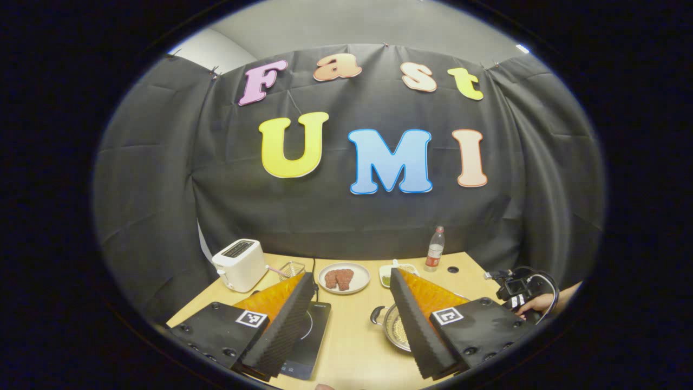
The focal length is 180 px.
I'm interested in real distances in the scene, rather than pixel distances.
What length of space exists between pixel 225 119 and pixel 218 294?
3.310ft

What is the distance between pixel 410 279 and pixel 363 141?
2.153ft

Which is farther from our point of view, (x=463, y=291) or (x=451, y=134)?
(x=451, y=134)

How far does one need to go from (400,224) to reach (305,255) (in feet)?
1.685

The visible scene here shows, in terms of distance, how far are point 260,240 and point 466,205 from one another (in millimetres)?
1096

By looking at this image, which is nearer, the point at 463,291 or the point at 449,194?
the point at 463,291

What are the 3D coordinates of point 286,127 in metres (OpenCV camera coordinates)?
(-0.276, -0.361, 0.703)

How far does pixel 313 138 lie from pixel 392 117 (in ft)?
1.193

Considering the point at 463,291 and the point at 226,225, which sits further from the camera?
the point at 226,225

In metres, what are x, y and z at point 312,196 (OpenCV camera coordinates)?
(-0.152, 0.001, 0.756)

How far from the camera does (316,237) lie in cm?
80.4

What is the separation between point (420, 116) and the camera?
0.650 m

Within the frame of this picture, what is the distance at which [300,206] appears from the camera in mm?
771

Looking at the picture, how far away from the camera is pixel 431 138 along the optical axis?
66.3 centimetres

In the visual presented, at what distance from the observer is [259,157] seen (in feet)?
2.437

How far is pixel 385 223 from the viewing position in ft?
2.484

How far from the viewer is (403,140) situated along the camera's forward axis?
0.670 metres

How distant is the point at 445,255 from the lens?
29.55 inches

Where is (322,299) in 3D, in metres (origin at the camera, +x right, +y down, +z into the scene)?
(-0.089, 0.431, 0.522)

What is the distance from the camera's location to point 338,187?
73.8 cm

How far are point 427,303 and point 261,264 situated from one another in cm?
73.3
